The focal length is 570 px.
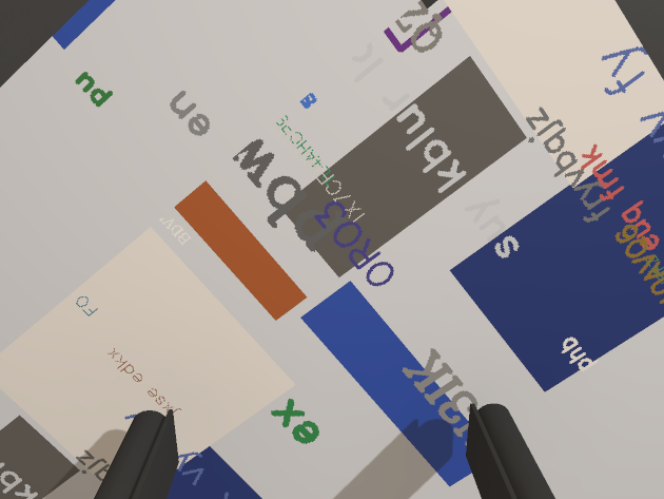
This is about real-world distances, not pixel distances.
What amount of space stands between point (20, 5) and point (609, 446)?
178 mm

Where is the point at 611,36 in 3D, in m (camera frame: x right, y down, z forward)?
(0.060, -0.045, 0.121)

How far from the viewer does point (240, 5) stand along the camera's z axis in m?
0.120

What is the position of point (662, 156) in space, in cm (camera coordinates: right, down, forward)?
(7.5, -2.1, 12.8)

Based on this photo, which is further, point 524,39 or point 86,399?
point 86,399

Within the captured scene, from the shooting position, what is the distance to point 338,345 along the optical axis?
0.144 metres

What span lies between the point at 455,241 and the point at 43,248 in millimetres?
99

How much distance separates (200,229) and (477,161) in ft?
0.218

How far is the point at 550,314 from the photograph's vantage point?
140mm

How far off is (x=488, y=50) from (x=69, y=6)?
9.0 centimetres

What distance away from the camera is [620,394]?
146mm

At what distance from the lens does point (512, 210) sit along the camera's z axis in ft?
0.435

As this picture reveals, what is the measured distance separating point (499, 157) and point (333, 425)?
0.263 feet

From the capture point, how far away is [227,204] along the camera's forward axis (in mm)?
133

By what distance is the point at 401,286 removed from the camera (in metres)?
0.139

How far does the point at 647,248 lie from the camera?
135 millimetres

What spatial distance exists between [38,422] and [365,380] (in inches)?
3.48

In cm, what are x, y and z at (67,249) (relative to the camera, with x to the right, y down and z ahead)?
(-6.4, 0.0, 13.7)

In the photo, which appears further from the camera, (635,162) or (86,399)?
(86,399)

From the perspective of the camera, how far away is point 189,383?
14.8 centimetres
